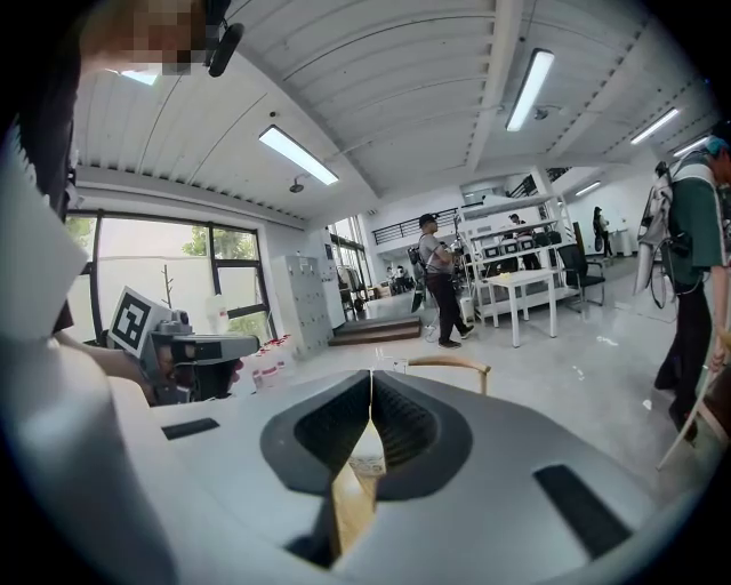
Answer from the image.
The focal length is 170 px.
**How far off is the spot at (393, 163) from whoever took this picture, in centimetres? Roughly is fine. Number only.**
253

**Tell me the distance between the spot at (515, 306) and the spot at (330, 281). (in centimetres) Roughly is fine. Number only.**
344

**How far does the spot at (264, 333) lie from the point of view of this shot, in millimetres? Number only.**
2945

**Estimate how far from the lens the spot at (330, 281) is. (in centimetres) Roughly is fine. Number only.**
390

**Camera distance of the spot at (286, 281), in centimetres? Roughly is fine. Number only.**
280

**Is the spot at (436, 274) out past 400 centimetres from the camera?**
No.

